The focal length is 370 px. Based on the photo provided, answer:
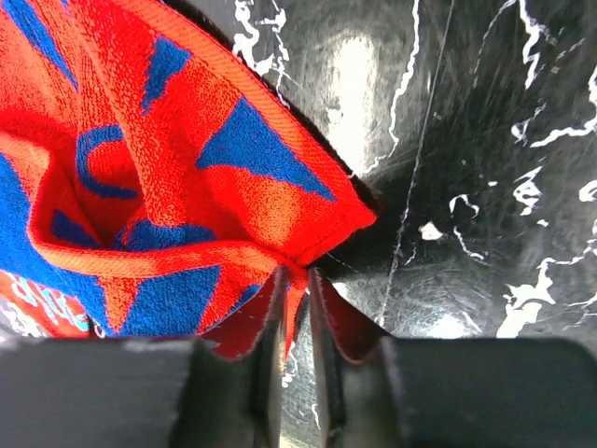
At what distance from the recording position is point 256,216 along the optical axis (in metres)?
0.14

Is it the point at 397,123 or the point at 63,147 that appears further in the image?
the point at 63,147

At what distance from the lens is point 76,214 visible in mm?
159

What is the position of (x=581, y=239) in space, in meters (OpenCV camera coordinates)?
(0.077, 0.003, 0.100)

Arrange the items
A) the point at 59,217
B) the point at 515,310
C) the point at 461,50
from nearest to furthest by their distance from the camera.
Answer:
1. the point at 461,50
2. the point at 515,310
3. the point at 59,217

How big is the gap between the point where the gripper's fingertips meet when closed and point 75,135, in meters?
0.12

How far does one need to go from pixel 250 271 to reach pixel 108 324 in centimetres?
6.3

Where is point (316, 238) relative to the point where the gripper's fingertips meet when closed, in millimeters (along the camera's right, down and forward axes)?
(7, -16, -14)

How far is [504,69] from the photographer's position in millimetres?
89

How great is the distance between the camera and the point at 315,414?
7.99 inches

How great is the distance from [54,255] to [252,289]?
7.5 cm

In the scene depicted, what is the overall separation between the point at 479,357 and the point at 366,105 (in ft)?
0.30

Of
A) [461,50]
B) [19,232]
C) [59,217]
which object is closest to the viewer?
[461,50]

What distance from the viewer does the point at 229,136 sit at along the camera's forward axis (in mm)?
129

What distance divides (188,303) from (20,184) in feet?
0.35

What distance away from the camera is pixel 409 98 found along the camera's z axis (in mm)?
102

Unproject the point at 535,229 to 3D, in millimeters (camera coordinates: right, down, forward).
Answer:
(67, 0, 104)

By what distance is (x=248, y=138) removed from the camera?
12.7 centimetres

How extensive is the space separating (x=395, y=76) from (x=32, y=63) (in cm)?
16.0

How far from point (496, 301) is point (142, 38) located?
0.479 feet

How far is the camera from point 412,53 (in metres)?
0.10

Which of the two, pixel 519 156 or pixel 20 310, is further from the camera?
pixel 20 310

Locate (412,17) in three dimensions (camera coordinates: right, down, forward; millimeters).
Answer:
(28, -54, 93)

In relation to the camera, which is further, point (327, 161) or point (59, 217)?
point (59, 217)

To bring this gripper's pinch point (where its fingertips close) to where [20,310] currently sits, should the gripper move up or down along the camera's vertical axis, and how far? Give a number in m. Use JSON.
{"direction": "down", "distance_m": 0.061}

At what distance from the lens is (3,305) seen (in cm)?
37.1

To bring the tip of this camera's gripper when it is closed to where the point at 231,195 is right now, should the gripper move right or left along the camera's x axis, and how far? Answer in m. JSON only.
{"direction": "left", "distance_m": 0.025}
